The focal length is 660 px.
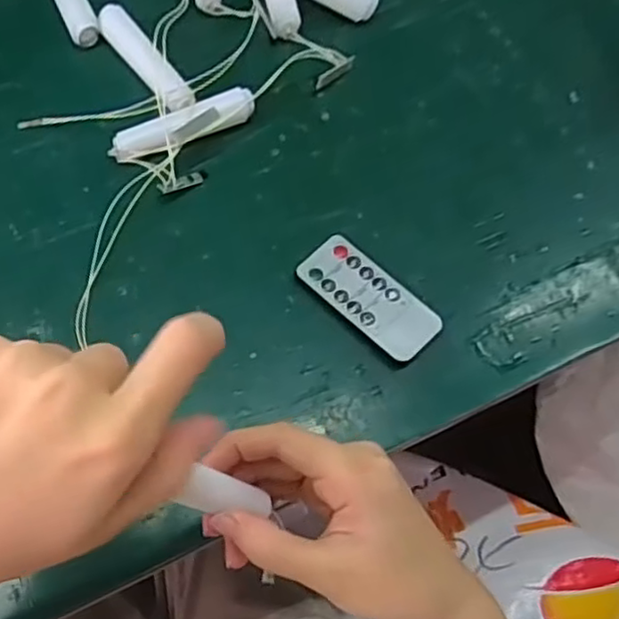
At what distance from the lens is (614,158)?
0.511m

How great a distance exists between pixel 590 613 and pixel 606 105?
1.296 feet

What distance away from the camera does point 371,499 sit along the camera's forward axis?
26.4 centimetres

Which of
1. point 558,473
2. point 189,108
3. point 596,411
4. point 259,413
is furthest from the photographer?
point 558,473

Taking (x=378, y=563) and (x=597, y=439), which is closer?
(x=378, y=563)

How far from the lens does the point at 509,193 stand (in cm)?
47.9

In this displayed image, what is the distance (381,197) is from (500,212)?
0.071 metres

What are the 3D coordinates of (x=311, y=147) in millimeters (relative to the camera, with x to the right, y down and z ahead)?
(-6, -97, 471)

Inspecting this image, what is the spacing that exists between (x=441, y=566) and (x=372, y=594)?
0.101 ft

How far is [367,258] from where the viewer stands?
0.431 metres

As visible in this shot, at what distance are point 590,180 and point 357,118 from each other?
5.82 inches

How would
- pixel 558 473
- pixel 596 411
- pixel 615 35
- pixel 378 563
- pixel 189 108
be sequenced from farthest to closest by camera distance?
pixel 558 473 → pixel 596 411 → pixel 615 35 → pixel 189 108 → pixel 378 563

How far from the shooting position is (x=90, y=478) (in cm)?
18.3

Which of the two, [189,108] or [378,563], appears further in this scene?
[189,108]

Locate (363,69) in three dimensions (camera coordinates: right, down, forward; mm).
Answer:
(25, -150, 509)

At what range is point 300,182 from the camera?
45.7 centimetres

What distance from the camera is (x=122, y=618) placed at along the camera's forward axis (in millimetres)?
580

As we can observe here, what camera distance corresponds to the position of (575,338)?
44.3 centimetres

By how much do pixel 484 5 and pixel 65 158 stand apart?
306mm

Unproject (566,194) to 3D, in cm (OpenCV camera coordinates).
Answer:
(14.7, -6.1, 49.4)

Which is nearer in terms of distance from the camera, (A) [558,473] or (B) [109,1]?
(B) [109,1]

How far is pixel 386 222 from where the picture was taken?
453 mm

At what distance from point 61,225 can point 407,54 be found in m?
0.261
